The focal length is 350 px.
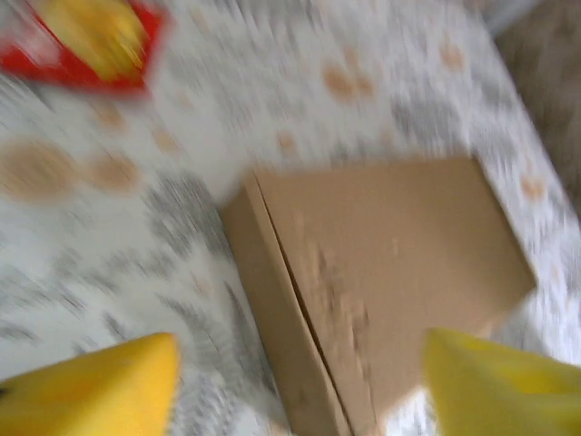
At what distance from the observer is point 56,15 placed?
0.221 metres

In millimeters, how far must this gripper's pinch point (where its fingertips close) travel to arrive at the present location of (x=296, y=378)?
132

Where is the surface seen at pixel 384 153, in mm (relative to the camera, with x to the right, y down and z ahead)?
(97, -69, 379)

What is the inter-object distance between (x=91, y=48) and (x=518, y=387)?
0.281m

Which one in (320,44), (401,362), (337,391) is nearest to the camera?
(337,391)

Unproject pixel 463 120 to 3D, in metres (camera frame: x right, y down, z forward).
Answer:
(0.246, -0.142, 0.508)

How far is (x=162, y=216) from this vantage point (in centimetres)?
22.9

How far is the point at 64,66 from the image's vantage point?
21.8 cm

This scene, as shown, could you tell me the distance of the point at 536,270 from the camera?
46.5cm

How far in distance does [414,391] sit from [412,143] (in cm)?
28.6

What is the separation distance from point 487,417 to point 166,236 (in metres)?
0.201

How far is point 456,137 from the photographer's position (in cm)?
47.7

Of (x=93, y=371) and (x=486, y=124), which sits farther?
(x=486, y=124)

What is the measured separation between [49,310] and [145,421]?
14.0 centimetres

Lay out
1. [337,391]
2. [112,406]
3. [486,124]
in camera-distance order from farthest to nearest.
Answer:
[486,124]
[337,391]
[112,406]

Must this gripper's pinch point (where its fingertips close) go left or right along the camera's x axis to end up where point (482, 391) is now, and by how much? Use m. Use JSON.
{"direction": "right", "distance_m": 0.033}

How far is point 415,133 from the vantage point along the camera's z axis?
427mm

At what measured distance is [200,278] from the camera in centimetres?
22.8

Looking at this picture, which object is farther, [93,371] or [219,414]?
[219,414]

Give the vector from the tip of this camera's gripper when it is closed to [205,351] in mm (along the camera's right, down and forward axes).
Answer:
(-55, 46, 120)

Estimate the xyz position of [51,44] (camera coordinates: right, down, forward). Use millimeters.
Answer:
(-149, -107, 215)

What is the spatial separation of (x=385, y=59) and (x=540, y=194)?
0.339m

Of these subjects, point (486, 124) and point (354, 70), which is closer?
point (354, 70)

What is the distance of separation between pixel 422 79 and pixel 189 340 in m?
0.453

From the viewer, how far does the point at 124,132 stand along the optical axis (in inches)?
9.29

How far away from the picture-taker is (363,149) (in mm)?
363

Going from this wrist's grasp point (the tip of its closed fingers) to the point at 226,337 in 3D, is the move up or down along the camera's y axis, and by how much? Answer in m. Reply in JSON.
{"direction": "down", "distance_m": 0.041}
